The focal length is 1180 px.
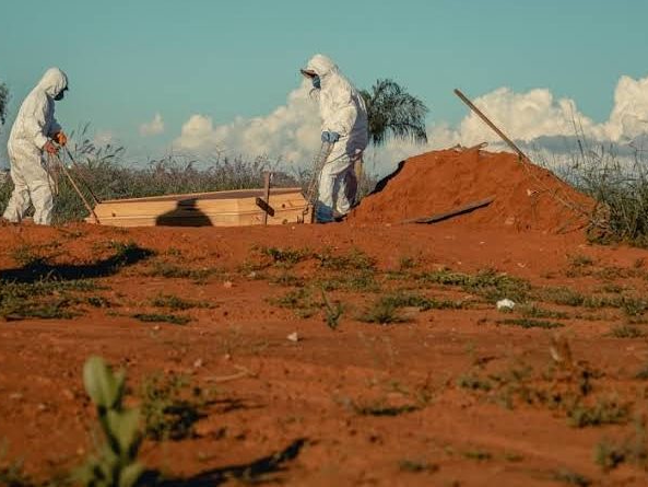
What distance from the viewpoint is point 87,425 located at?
14.2 feet

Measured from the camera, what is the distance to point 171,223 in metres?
15.5

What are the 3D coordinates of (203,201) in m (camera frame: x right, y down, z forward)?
(-1.57, -0.54, 15.39)

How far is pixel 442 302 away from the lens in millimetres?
8773

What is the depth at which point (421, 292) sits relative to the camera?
9.79m

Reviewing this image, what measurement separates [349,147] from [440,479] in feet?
43.4

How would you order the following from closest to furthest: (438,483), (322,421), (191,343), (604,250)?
(438,483), (322,421), (191,343), (604,250)

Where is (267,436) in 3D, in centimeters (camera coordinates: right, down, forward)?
(-20, 69, 423)

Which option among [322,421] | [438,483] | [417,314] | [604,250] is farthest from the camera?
[604,250]

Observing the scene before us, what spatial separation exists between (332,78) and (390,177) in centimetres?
168

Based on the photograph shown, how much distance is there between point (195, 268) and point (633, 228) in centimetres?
514

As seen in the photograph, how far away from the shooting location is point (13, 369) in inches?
202

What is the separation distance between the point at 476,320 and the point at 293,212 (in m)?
7.57

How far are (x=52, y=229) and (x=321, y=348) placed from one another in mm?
7041

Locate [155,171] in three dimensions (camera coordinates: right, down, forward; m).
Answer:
(-3.40, -1.46, 23.80)

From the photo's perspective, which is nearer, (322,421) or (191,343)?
(322,421)

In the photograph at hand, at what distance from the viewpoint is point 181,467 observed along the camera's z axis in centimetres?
387

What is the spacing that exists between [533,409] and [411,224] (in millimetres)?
10293

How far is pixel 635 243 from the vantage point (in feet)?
43.1

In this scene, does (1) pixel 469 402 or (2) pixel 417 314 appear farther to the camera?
(2) pixel 417 314

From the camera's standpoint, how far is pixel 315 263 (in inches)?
456

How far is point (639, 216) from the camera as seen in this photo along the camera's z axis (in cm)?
1334

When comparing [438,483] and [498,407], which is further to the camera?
[498,407]
